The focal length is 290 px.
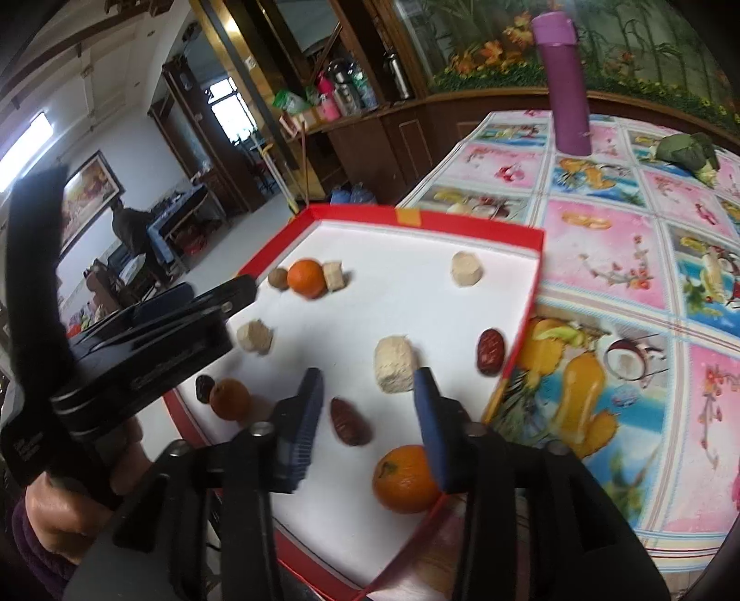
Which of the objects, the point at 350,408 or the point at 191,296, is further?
the point at 191,296

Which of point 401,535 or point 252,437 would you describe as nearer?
point 252,437

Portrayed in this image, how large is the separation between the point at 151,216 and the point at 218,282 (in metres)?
1.687

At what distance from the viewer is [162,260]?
2809 mm

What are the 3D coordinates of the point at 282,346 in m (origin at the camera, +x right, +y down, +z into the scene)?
(-0.068, 0.033, 0.221)

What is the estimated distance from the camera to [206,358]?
0.334 ft

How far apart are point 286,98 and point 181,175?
358.6 centimetres

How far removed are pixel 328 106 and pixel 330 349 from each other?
175.8 centimetres

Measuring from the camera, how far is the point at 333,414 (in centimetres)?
15.7

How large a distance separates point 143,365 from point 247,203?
3.838 m

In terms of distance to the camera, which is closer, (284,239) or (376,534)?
(376,534)

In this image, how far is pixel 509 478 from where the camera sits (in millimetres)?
56

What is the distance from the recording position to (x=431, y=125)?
4.026ft

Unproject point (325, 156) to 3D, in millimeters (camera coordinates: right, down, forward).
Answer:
(-303, -1116, 1911)

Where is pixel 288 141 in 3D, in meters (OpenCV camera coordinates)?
(-0.555, -1.164, 1.737)

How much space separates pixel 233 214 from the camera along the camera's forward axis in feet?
12.034

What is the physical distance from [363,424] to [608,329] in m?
0.172

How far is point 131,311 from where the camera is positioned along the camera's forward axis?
0.143 m

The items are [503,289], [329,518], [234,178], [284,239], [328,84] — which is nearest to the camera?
[329,518]

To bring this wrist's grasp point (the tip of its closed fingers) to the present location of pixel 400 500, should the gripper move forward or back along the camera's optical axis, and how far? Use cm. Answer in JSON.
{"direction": "back", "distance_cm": 2.8}

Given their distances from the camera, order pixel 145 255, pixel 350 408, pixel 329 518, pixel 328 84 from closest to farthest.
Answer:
1. pixel 329 518
2. pixel 350 408
3. pixel 328 84
4. pixel 145 255

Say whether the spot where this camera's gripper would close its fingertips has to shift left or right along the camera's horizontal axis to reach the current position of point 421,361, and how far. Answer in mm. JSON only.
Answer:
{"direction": "right", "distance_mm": 34}

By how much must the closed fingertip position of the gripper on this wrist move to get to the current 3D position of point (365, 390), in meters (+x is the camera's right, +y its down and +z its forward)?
(-0.002, 0.017, 0.044)

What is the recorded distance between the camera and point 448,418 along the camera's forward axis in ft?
0.283

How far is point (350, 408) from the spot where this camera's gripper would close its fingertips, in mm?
43

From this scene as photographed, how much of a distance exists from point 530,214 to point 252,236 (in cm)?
293.8

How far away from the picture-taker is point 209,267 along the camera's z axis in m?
2.698
